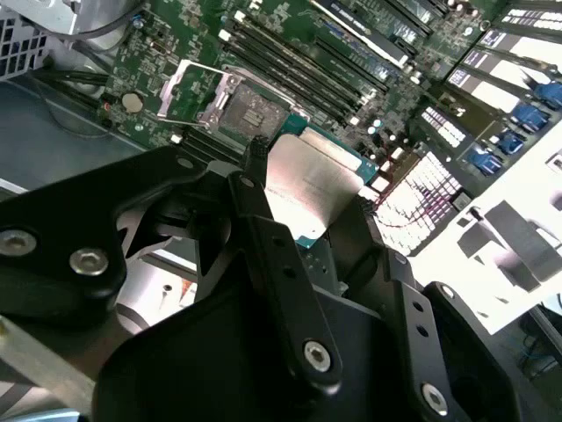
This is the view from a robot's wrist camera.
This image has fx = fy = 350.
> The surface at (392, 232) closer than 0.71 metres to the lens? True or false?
true
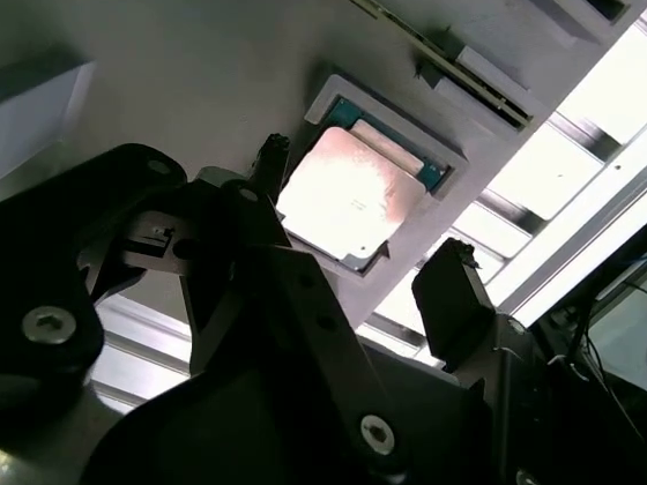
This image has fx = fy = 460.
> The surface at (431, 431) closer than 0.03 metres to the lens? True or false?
false
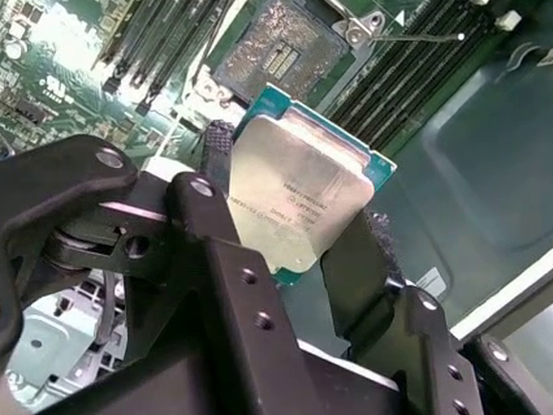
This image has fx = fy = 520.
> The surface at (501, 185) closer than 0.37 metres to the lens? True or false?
true
